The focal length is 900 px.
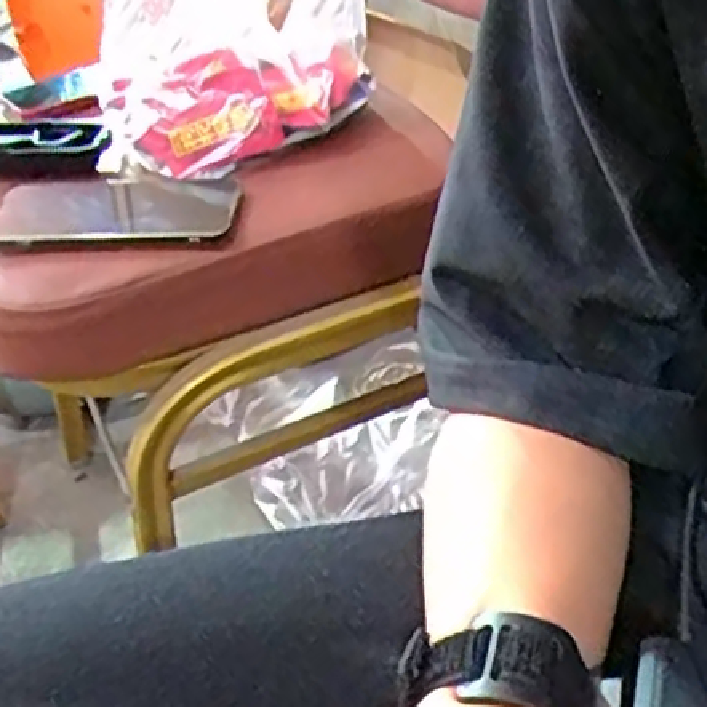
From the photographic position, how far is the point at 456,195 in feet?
1.221

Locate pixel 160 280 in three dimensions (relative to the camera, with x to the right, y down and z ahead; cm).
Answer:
(-12.5, -4.7, 58.8)

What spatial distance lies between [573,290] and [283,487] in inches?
28.24

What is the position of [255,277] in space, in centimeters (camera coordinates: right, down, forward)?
(-6.6, -5.1, 60.4)

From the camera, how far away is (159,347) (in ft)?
1.982

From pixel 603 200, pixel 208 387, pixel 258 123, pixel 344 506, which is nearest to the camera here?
pixel 603 200

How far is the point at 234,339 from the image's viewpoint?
0.621m

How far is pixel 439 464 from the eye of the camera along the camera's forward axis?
39.4cm

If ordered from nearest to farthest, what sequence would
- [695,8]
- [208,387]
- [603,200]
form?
[695,8] → [603,200] → [208,387]

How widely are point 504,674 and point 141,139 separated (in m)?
0.538

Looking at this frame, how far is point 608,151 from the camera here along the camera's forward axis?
306mm

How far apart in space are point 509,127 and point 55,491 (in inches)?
37.11

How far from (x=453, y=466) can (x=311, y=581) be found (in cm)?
7.7

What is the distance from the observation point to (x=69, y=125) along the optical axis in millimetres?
697

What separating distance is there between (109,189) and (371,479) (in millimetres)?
520

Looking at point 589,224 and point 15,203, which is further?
point 15,203

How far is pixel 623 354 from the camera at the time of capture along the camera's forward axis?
365 millimetres

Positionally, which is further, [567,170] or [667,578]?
[667,578]

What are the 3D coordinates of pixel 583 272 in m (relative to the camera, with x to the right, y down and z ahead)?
(0.090, -0.032, 0.351)

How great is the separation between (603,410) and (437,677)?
0.141 metres

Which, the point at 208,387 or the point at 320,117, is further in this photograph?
the point at 320,117

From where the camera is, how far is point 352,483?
3.494ft

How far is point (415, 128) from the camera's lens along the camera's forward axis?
740 millimetres
